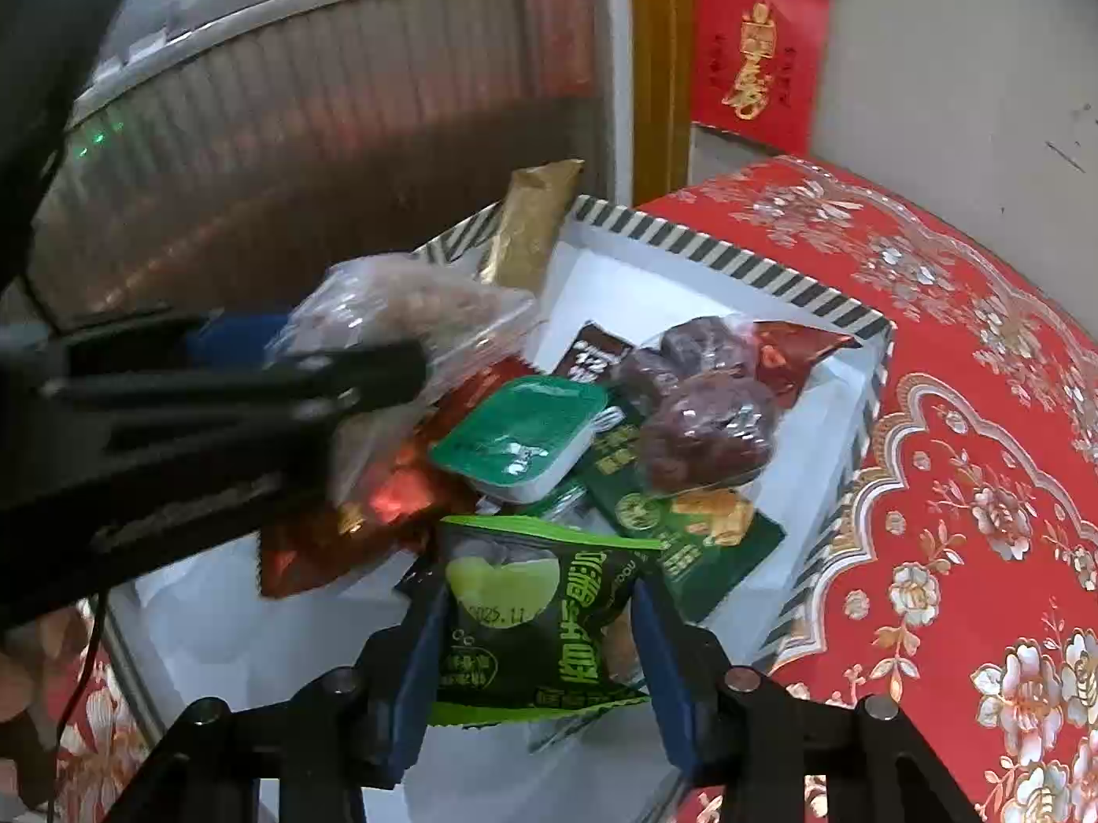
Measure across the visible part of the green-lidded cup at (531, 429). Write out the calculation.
Real span ~ 4.9 cm
Opposite edges: (473, 488), (579, 382)
Span in pixels = sqrt((579 - 473)**2 + (488 - 382)**2) = 150 px
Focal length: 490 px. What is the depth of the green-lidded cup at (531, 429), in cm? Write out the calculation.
Depth = focal length * real span / span in pixels = 490 * 4.9 / 150 = 16.0 cm
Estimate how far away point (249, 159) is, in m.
0.285
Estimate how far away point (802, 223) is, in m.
0.305
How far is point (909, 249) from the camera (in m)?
0.288
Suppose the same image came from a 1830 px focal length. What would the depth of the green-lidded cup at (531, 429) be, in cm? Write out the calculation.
Depth = focal length * real span / span in pixels = 1830 * 4.9 / 150 = 59.8 cm
